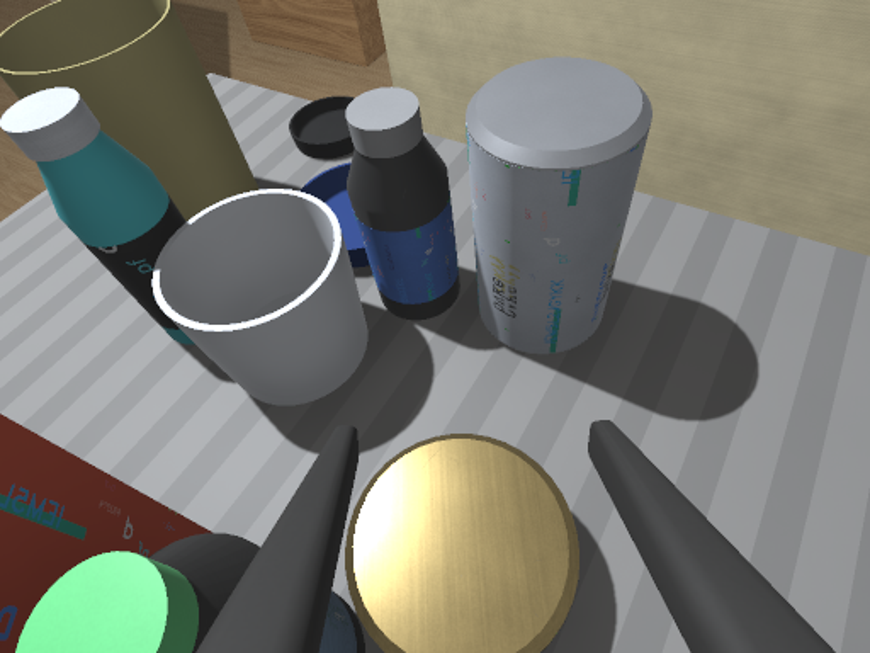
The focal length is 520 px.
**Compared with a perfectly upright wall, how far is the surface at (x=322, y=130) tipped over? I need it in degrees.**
90°

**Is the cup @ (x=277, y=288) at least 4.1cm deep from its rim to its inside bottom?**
yes

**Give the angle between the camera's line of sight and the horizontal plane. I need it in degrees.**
54°

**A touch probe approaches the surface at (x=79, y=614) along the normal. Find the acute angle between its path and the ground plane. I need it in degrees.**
90°

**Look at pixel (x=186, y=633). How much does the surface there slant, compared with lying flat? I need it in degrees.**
89°

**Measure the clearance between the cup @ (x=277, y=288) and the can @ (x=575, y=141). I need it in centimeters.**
5.8cm

